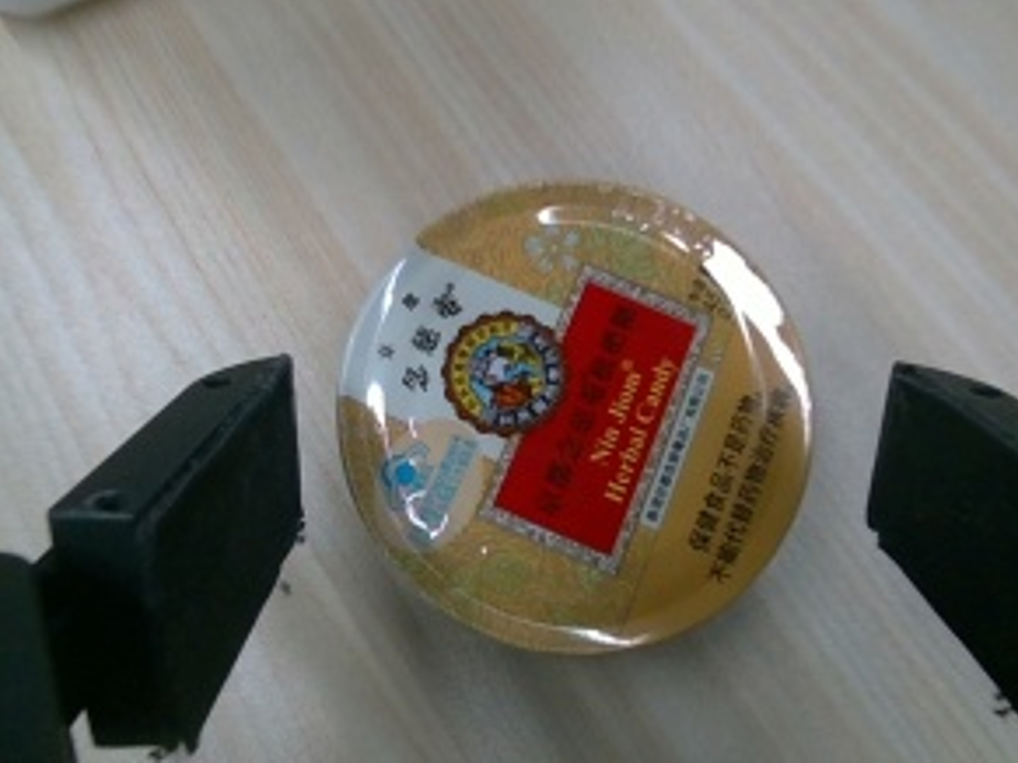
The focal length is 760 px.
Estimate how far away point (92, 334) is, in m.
0.134
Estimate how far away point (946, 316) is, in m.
0.145
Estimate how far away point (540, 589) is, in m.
0.105
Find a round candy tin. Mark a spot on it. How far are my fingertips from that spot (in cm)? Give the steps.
Where the fingertips would meet: at (569, 387), depth ≈ 11.2 cm
Round candy tin: at (575, 393), depth ≈ 11.1 cm
Forward = object depth - fingertip depth = 11.1 - 11.2 = -0.1 cm
Right of the fingertips ≈ 0.1 cm
Down from the fingertips ≈ 0.1 cm
Total distance = sqrt(forward^2 + right^2 + down^2) = sqrt((-0.1)^2 + 0.1^2 + 0.1^2) = 0.2 cm
